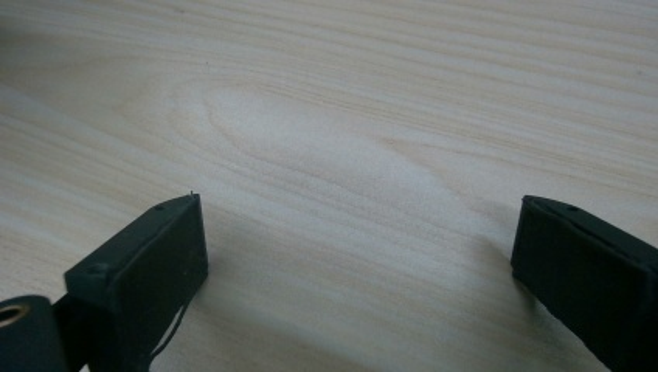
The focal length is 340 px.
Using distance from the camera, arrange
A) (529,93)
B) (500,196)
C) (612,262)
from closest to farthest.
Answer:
(612,262) < (500,196) < (529,93)

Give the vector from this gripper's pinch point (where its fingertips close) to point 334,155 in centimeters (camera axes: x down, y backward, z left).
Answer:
(-1.7, -0.7, 0.7)

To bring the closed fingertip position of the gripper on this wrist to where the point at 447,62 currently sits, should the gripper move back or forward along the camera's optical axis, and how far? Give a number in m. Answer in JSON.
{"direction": "forward", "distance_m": 0.027}

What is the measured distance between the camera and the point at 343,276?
0.10 metres

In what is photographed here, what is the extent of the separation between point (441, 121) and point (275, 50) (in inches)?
2.96

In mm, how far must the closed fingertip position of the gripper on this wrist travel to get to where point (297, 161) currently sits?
25

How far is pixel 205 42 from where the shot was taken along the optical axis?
146 millimetres

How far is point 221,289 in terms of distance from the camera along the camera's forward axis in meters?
0.10

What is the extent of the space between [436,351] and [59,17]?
8.07 inches

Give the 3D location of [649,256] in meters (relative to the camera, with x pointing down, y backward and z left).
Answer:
(0.013, -0.059, -0.057)

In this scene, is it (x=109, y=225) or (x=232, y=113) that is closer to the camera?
(x=109, y=225)

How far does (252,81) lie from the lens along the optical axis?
13.5cm

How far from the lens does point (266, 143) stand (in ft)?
0.40

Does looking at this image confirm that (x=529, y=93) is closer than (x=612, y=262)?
No

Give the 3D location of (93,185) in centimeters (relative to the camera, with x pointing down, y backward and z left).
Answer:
(0.0, -11.4, 8.0)

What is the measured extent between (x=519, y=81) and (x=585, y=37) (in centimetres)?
4.4

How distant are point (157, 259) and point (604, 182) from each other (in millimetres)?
137

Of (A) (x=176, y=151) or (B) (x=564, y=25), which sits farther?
(B) (x=564, y=25)

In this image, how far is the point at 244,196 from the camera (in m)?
0.11

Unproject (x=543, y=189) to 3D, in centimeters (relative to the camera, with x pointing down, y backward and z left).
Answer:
(0.1, -11.2, -7.2)

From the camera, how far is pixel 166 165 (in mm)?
118

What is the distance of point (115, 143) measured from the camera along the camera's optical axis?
0.12 m

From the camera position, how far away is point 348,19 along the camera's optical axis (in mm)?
153

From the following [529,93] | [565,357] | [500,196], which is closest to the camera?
[565,357]

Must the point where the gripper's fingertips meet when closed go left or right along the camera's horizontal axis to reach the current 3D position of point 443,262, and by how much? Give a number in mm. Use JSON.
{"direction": "right", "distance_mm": 26}

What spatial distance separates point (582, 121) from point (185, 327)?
0.15 meters

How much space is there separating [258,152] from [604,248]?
0.10 metres
